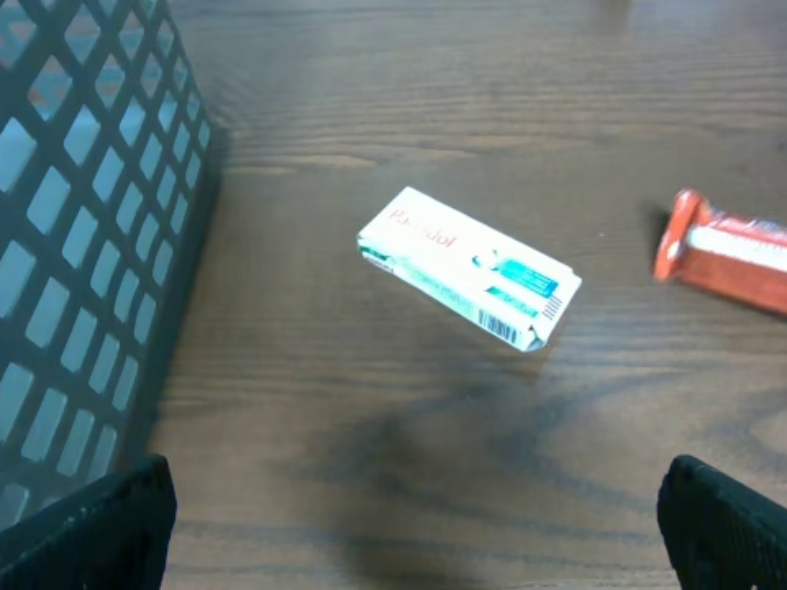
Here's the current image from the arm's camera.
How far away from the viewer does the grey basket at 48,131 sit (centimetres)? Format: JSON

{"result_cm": 20.0}

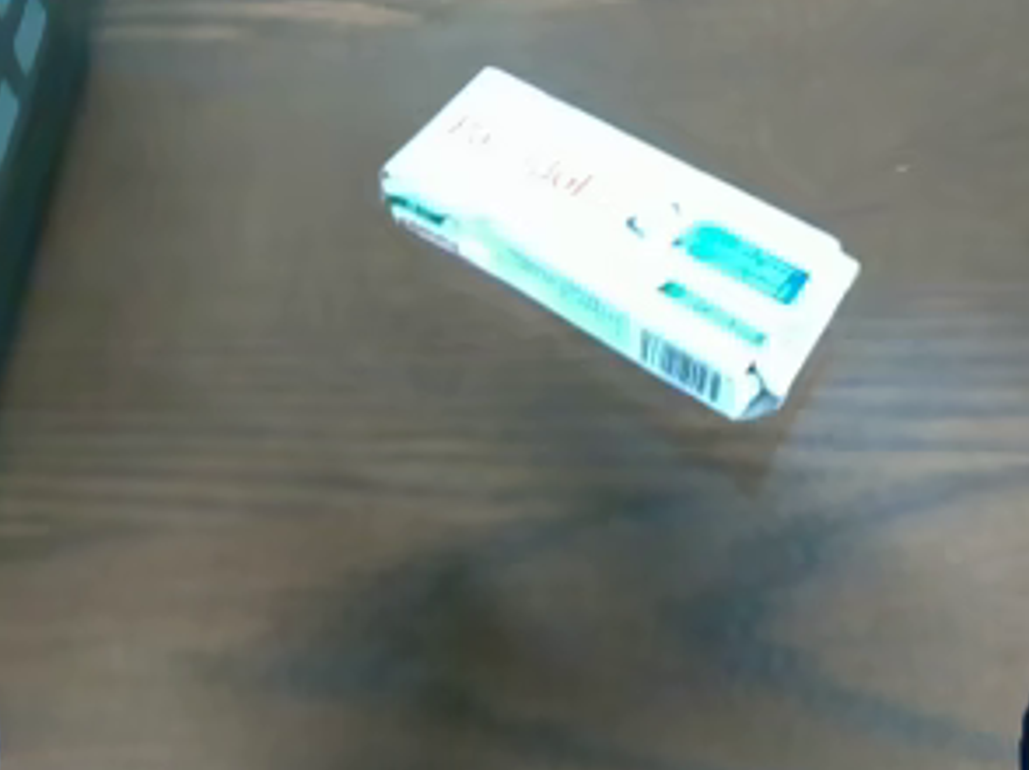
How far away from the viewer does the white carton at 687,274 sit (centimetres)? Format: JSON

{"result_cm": 30.1}

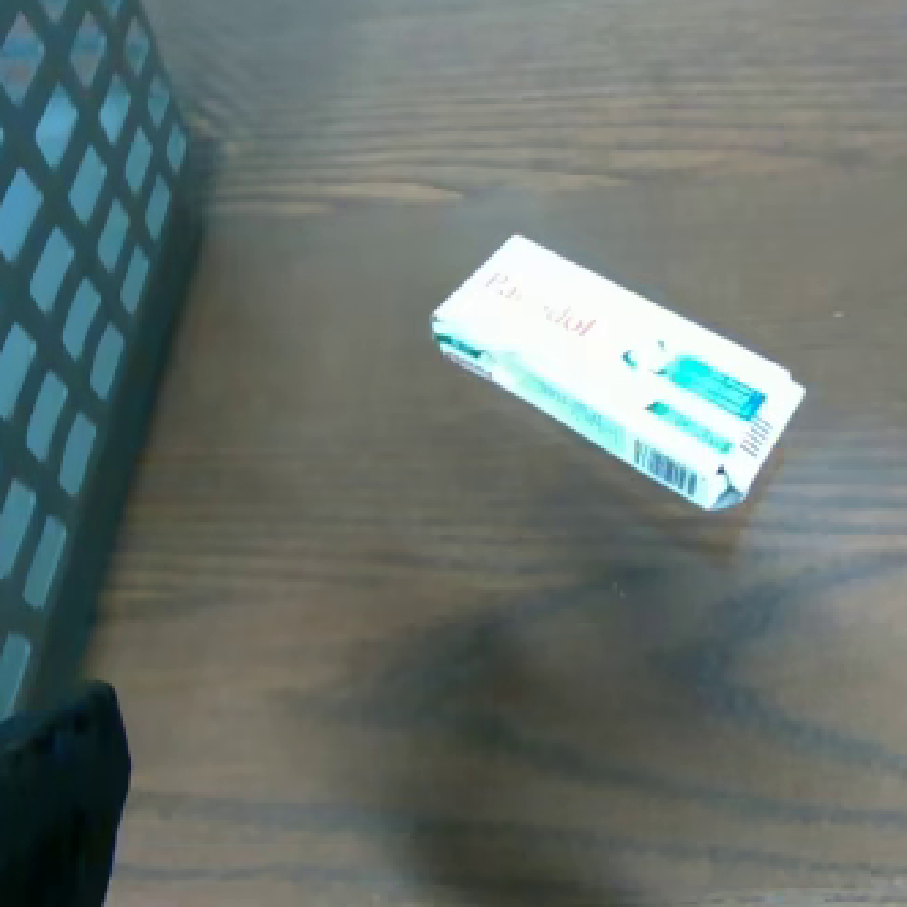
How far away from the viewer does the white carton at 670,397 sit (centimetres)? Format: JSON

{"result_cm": 30.1}

